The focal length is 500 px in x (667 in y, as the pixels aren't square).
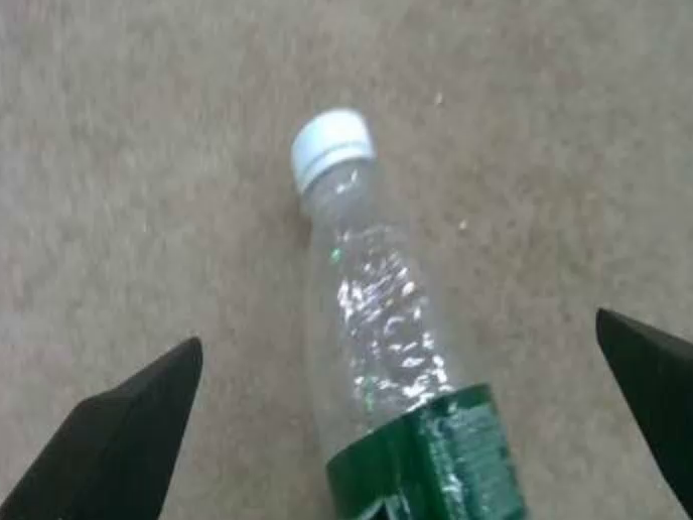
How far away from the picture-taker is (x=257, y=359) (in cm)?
19.6

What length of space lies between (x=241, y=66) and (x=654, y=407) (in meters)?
0.20

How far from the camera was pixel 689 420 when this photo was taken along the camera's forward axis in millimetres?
92

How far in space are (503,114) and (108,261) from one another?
196 mm

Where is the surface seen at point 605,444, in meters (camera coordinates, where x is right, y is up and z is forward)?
(0.115, -0.062, 0.213)

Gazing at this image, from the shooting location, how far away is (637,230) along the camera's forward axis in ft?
0.84

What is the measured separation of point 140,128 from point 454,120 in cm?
14.9

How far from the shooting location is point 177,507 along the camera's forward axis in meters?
0.17

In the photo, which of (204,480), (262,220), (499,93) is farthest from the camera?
(499,93)

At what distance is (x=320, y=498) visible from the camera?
7.24 inches

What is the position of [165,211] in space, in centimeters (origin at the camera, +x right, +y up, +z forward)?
(-7.5, 1.5, 20.7)

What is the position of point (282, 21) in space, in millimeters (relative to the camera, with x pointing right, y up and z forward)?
(-32, 89, 251)

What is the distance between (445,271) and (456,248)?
1.1 centimetres

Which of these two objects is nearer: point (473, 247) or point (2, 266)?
point (2, 266)

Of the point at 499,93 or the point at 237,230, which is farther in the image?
the point at 499,93

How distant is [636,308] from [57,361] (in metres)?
0.26

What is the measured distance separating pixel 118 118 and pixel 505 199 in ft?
0.59

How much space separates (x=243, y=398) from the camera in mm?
190

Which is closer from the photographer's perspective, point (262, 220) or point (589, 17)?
point (262, 220)

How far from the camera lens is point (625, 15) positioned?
30.9cm

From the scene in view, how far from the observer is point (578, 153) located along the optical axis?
0.26m

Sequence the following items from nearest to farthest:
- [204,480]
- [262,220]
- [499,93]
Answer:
[204,480], [262,220], [499,93]

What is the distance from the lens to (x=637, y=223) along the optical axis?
25.7 centimetres
